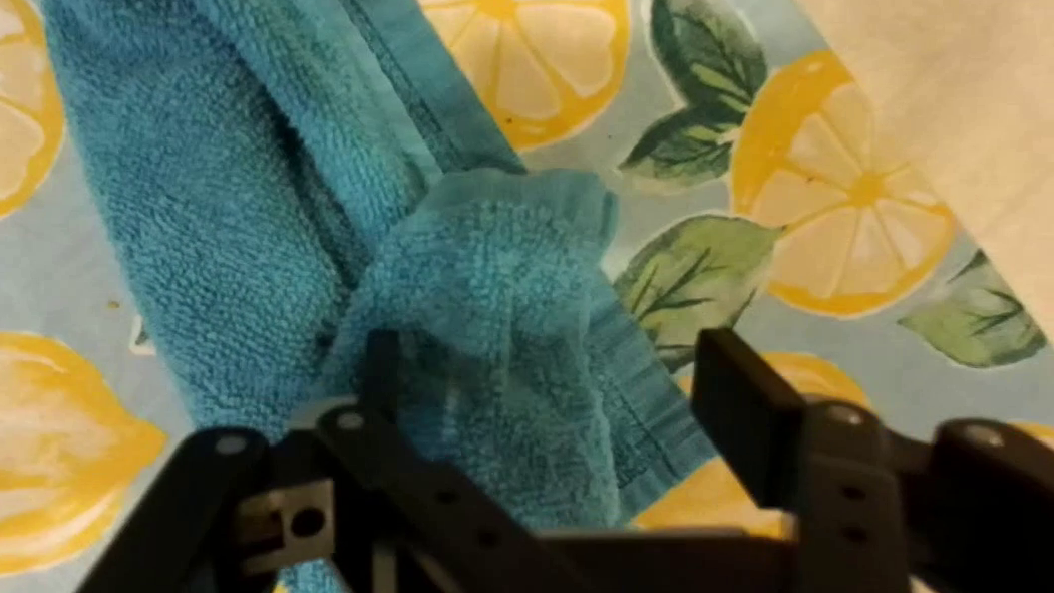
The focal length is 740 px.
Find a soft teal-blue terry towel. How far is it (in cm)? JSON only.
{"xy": [326, 208], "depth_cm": 18.3}
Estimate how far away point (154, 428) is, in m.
0.201
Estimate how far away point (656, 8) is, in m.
0.203
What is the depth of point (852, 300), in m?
0.214
